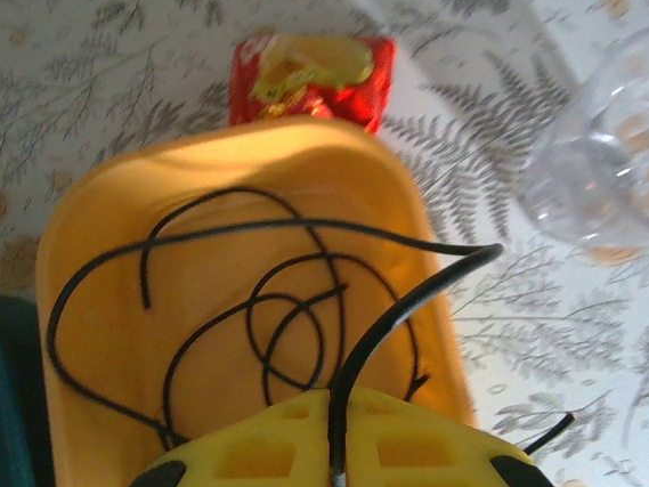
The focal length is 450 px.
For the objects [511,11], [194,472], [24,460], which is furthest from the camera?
[511,11]

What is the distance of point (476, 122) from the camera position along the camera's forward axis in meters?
0.249

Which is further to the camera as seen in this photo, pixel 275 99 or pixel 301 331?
pixel 301 331

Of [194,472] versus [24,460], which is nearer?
[194,472]

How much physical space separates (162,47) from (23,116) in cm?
9.3

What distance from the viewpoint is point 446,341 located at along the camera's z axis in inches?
6.77

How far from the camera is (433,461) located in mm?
71

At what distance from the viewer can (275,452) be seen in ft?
0.235

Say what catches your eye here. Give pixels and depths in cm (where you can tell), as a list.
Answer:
- orange tray (111, 310): 21.3 cm
- black cable (413, 299)

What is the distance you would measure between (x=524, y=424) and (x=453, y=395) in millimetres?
84

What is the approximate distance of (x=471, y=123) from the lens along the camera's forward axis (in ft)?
0.819

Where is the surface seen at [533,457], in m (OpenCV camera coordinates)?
(0.107, 0.110, 0.225)

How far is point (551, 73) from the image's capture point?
25.1cm

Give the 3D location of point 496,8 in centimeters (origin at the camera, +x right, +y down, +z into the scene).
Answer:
(10.1, -13.8, 25.8)

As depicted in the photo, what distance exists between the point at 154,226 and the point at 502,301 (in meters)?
0.191

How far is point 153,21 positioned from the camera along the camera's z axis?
270mm

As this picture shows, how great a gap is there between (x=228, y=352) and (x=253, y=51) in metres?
0.161

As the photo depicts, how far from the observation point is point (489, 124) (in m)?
0.249
